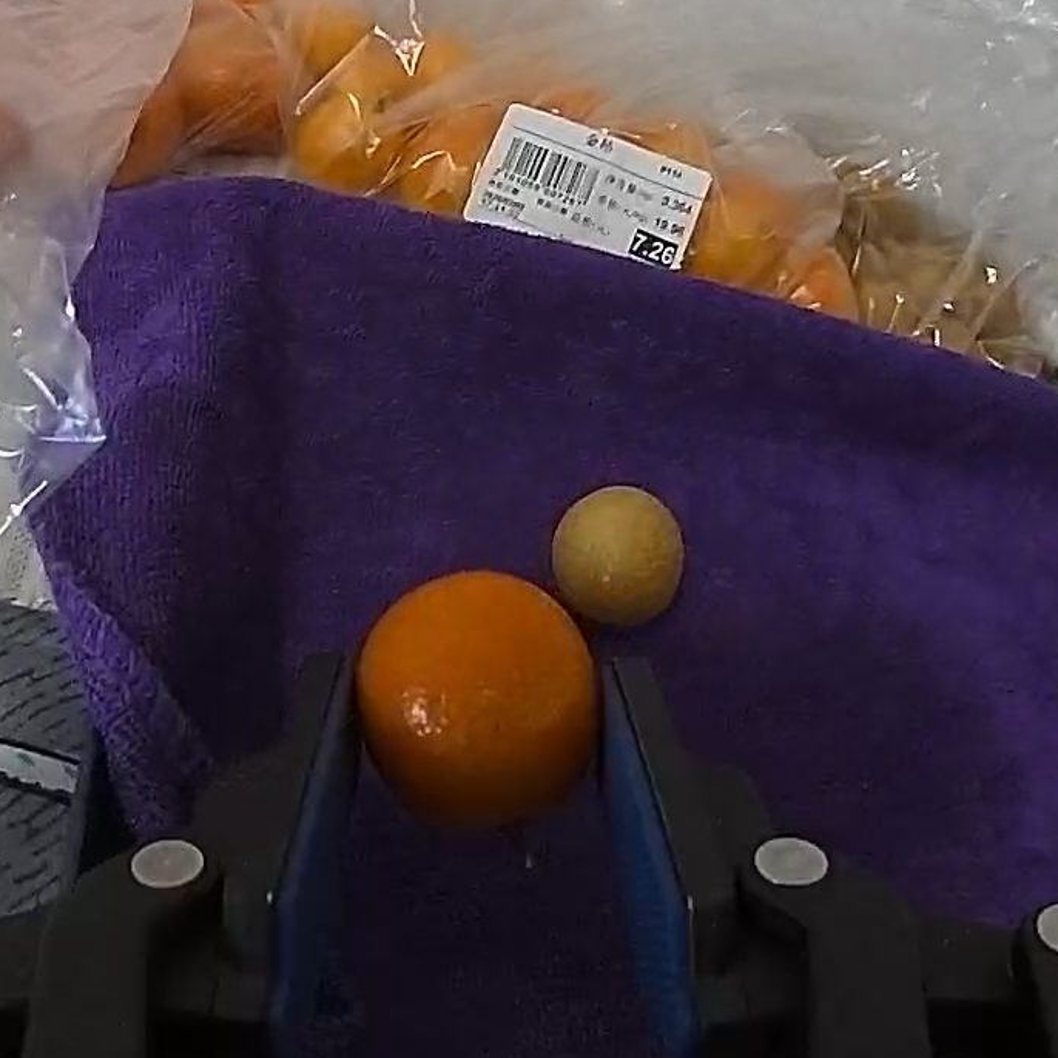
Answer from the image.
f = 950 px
The vertical direction in the picture that takes the price label to the small brownish fruit at [617, 554] is down.
toward the small brownish fruit at [617, 554], the camera-relative depth direction for the price label: closer
